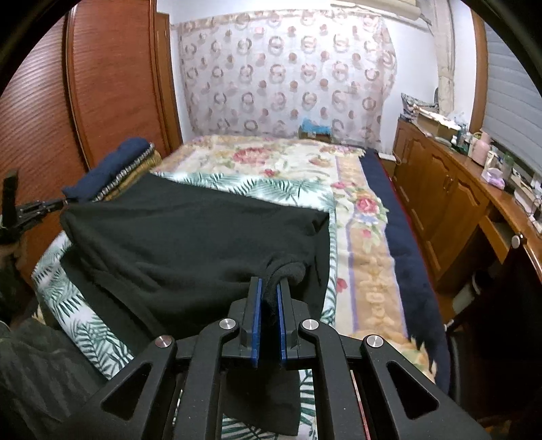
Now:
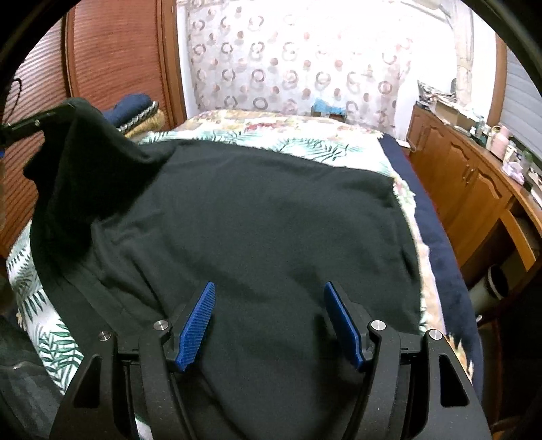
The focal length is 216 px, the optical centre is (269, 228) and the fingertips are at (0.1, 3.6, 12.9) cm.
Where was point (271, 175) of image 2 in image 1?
[235, 214]
